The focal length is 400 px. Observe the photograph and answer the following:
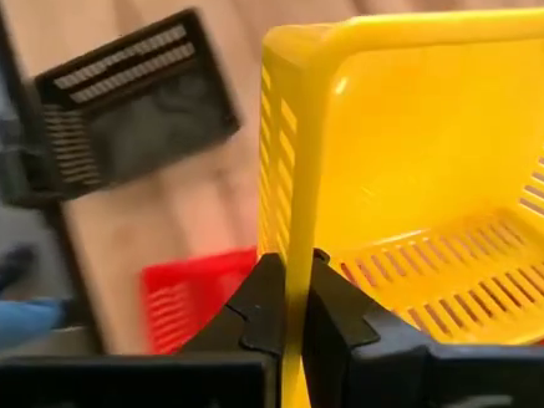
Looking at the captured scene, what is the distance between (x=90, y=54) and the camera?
0.323m

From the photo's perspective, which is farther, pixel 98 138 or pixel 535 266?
pixel 98 138

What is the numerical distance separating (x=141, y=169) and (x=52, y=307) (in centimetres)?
82.4

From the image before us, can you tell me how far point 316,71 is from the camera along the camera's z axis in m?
0.068

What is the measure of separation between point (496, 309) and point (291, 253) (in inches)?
4.78

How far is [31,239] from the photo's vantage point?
1.089 metres

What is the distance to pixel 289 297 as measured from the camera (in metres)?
0.084

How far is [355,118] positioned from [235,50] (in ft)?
0.838

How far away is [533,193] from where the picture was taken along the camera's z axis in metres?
0.196

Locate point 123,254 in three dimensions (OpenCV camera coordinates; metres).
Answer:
(-0.131, 0.044, 0.351)

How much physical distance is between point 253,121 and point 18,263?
1.005 m

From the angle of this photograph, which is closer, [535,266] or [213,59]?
[535,266]

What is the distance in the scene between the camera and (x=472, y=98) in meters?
0.164

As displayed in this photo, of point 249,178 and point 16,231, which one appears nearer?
point 249,178

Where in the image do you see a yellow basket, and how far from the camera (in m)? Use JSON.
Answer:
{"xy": [466, 177], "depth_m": 0.185}

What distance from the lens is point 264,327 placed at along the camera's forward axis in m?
0.066

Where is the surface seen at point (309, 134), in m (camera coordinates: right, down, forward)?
(0.007, -0.012, 0.073)

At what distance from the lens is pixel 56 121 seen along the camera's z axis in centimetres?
33.7
